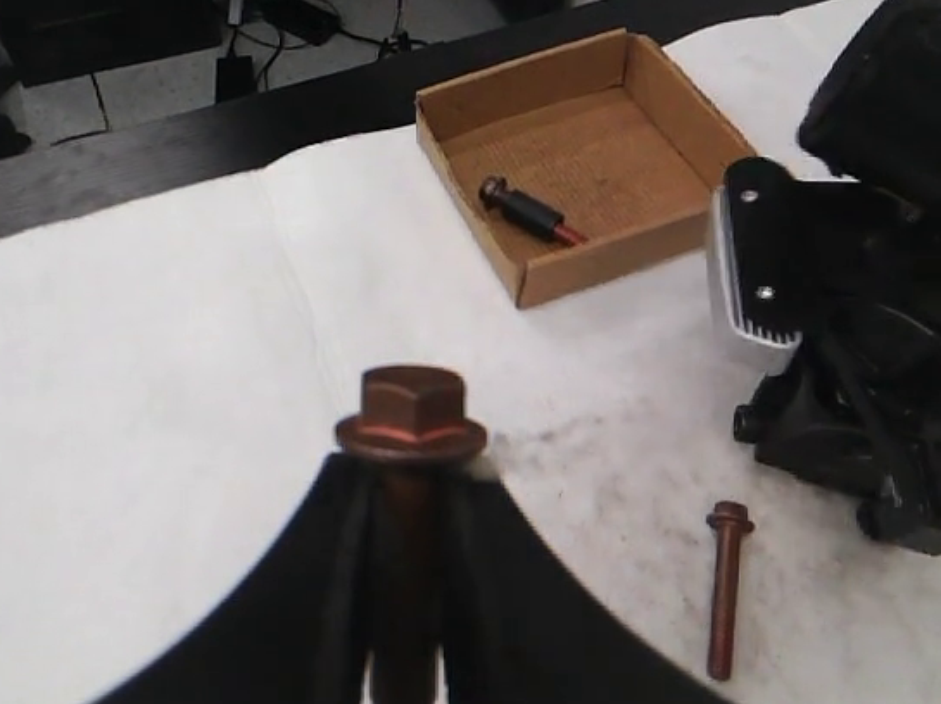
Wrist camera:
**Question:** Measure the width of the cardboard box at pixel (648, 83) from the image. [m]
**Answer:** I'd say 0.171 m.

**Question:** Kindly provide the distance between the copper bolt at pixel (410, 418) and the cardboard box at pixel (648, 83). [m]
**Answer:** roughly 0.505 m

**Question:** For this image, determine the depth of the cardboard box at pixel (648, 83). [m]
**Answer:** 0.562 m, roughly.

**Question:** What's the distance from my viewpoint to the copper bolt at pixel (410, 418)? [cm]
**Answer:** Roughly 10.8 cm from the viewpoint.

